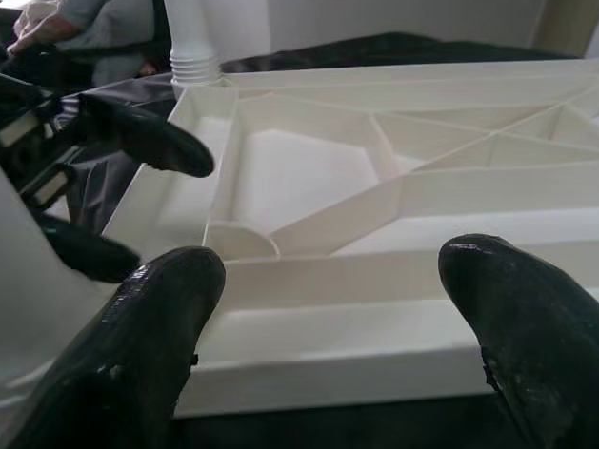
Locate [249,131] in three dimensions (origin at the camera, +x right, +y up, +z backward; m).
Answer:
(-0.044, 0.082, -0.337)

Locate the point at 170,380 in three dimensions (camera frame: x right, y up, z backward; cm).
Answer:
(-2.4, -2.9, -7.3)

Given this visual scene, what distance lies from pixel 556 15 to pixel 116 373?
91.7 centimetres

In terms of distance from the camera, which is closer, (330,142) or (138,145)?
(138,145)

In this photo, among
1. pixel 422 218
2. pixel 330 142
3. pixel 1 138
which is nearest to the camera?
pixel 1 138

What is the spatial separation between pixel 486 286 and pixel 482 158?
0.645 ft

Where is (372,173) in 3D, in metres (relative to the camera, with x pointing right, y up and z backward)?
(0.052, 0.036, -0.271)

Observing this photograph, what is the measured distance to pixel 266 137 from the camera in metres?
0.330

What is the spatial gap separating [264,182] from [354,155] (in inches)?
3.01

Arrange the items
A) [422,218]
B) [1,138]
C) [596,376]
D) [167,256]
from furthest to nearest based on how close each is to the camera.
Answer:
[422,218], [1,138], [167,256], [596,376]

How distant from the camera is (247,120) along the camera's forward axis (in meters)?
0.337

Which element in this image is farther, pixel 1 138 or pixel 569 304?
pixel 1 138

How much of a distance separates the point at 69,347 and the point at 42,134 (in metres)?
0.145

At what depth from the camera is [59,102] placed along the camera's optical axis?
17.4 centimetres

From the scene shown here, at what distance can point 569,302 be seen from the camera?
0.216 ft

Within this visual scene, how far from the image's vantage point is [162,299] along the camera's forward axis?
0.074 metres

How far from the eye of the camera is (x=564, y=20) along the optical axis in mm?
617

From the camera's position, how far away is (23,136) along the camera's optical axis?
16.1cm

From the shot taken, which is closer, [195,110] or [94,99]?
[94,99]

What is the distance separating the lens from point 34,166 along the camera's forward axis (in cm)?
16.9

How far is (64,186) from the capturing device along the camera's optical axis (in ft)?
0.607

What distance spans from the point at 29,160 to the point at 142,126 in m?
0.050
